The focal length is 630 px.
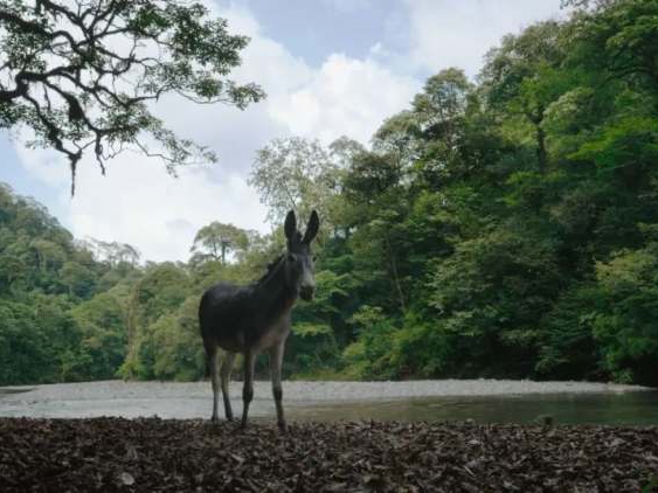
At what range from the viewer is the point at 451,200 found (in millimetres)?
45075

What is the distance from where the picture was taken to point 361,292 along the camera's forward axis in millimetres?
55495

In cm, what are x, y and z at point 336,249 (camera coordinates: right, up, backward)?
(65, -28, -5910)

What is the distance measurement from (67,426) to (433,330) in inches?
1261

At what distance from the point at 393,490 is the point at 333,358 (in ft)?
157

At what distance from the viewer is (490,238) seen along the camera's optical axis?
1401 inches

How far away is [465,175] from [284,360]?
22.1 metres

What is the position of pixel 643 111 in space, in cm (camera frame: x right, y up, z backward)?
(1612, 692, -3248)

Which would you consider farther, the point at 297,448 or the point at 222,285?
the point at 222,285

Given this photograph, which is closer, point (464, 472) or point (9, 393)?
point (464, 472)

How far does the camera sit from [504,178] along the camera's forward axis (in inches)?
1792

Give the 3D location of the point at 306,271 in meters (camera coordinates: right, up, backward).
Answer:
(-0.31, -0.35, -8.79)

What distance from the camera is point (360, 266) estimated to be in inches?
2092

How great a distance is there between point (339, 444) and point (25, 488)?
3.87 metres

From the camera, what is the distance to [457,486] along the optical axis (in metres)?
5.56

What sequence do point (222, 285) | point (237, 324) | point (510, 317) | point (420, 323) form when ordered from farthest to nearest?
point (420, 323)
point (510, 317)
point (222, 285)
point (237, 324)

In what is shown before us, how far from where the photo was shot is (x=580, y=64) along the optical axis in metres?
39.5

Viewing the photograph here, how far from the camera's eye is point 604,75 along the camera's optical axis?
38299mm

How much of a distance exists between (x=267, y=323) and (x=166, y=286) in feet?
212

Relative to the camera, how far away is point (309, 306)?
179ft

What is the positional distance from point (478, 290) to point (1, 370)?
63.8m

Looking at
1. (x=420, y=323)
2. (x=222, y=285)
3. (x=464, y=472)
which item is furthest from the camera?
(x=420, y=323)

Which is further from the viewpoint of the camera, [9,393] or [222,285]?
[9,393]
